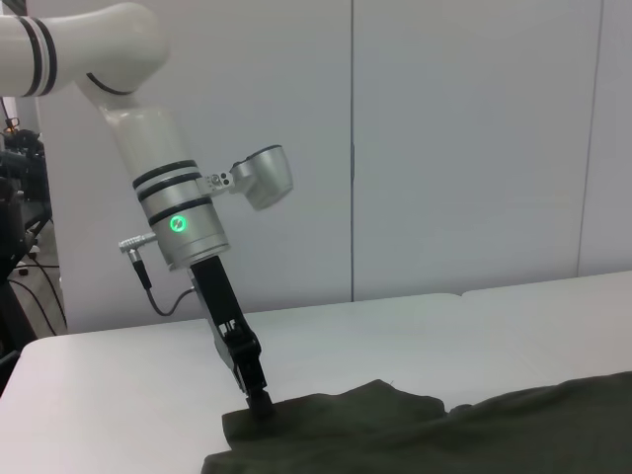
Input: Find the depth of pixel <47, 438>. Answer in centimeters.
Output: The camera is 55.1 cm from pixel <47, 438>.
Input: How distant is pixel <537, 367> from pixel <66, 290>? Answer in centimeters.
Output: Somewhere around 60.4 cm.
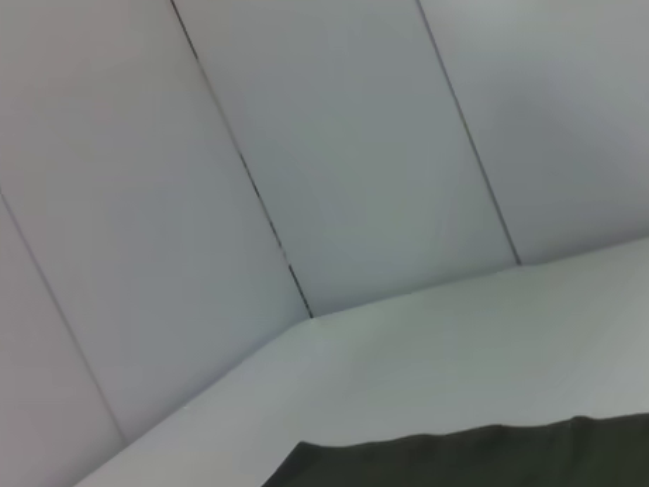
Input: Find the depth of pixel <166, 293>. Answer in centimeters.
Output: The camera is 118.6 cm from pixel <166, 293>.
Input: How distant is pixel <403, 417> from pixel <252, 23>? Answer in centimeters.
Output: Somewhere around 68.6 cm.
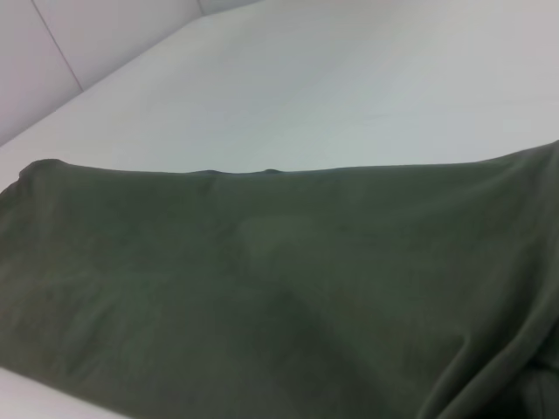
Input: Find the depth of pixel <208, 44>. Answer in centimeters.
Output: The camera is 100.0 cm from pixel <208, 44>.
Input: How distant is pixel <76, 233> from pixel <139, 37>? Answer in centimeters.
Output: Somewhere around 78.5 cm.
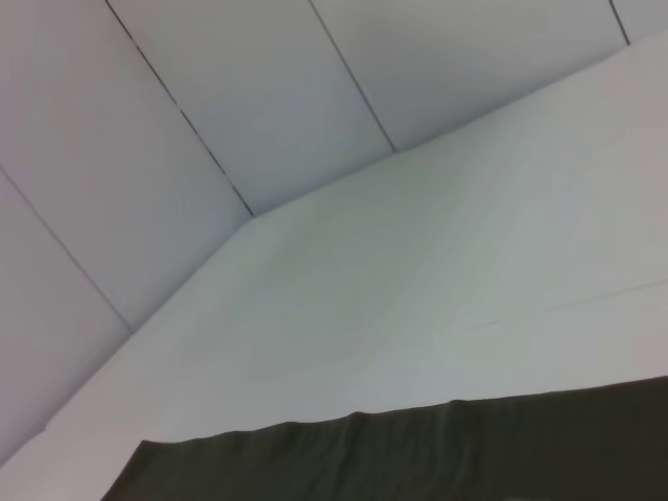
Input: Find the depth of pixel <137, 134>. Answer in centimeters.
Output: The camera is 120.5 cm from pixel <137, 134>.
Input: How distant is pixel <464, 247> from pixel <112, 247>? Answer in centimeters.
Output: Somewhere around 70.8 cm.
